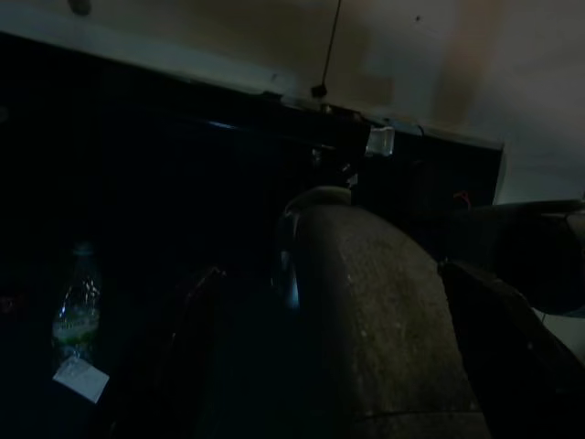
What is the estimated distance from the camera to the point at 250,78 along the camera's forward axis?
15.17 inches

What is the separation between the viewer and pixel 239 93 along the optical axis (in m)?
0.323

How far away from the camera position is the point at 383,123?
401mm

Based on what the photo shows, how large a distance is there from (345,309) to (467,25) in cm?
39.3

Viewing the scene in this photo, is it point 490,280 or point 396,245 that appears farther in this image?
point 396,245

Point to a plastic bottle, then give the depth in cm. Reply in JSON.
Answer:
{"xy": [77, 306], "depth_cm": 39.8}

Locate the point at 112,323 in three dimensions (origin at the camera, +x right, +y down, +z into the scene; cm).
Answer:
(-20.4, 11.6, 41.4)

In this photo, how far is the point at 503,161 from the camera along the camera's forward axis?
0.424 m

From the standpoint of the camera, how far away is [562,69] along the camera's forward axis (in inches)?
16.14

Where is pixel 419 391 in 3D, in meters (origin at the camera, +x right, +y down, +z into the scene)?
(0.033, 0.047, 0.100)

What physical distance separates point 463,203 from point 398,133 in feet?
0.370

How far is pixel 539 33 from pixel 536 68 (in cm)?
3.5

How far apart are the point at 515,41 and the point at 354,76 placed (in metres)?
0.180

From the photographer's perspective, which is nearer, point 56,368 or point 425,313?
point 425,313

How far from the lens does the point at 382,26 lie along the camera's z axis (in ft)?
1.267

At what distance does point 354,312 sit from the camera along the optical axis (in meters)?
0.123

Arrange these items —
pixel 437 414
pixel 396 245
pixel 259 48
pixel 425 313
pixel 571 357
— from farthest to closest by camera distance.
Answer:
pixel 259 48 > pixel 396 245 > pixel 425 313 > pixel 437 414 > pixel 571 357

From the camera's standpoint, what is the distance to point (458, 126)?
412 mm
